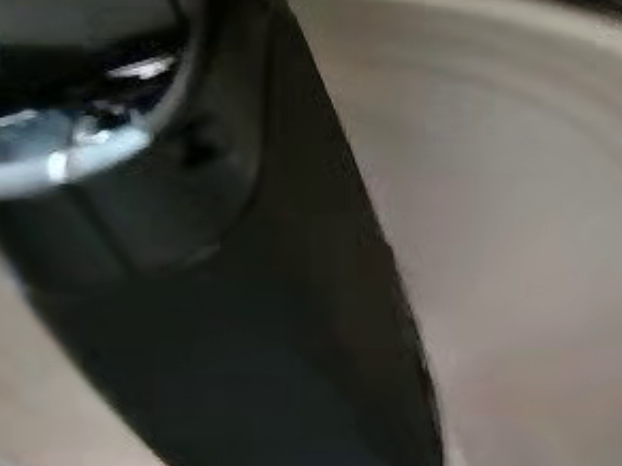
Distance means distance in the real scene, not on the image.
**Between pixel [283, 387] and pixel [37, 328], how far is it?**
113 mm

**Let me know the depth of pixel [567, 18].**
66 mm

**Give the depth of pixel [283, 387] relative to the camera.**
71 mm

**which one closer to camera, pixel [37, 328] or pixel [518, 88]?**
pixel [518, 88]

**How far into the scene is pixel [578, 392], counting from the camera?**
151 mm

